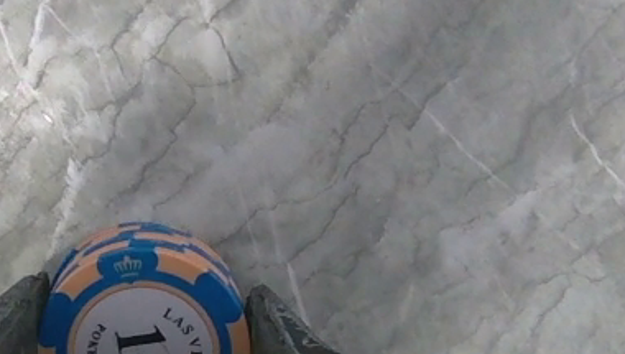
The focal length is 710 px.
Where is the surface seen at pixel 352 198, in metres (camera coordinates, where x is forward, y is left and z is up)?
(0.152, -0.008, -0.005)

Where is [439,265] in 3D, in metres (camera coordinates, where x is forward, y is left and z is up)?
(0.158, -0.026, -0.019)

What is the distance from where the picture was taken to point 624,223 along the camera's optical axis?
16.2cm

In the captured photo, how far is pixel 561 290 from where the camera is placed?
6.41 inches

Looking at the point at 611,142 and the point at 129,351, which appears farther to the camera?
the point at 611,142

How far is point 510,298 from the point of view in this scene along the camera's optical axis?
161 mm

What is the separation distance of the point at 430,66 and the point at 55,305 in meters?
0.087

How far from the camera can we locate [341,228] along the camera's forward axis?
153 millimetres

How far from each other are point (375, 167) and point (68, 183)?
0.210 feet

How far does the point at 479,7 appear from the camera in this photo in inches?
5.91

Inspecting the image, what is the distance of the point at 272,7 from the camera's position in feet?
0.471

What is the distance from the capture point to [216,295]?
0.127 metres

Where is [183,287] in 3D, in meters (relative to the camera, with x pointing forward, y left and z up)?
(0.126, 0.023, -0.020)

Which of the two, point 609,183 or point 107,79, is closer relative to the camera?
point 107,79

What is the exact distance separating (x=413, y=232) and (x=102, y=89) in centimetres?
7.1

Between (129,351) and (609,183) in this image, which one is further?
(609,183)

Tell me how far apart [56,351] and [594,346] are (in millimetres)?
115

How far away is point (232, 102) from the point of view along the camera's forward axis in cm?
14.5

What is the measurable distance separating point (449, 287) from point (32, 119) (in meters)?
0.095

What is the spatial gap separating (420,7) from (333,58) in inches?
0.77

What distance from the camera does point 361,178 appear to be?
152mm
